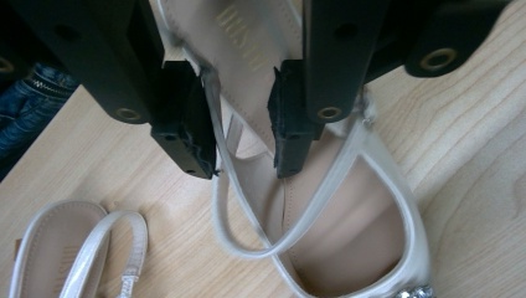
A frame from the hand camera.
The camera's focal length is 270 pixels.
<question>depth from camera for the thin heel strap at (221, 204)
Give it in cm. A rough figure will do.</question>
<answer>about 18 cm</answer>
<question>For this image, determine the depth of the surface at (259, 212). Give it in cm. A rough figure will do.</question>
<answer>about 13 cm</answer>
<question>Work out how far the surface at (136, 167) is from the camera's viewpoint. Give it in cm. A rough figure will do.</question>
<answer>about 20 cm</answer>
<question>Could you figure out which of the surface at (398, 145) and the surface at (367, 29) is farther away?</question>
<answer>the surface at (398, 145)</answer>
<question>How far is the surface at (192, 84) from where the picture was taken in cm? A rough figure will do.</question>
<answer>about 9 cm</answer>
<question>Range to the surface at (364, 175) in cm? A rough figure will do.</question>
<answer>about 16 cm</answer>
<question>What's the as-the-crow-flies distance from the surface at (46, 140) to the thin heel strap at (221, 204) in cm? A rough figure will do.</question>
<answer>about 16 cm</answer>
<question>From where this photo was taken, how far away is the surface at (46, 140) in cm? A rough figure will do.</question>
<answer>about 22 cm</answer>
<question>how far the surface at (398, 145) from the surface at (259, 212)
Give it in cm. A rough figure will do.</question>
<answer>about 9 cm</answer>
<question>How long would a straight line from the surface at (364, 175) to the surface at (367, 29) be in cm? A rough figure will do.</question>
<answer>about 12 cm</answer>
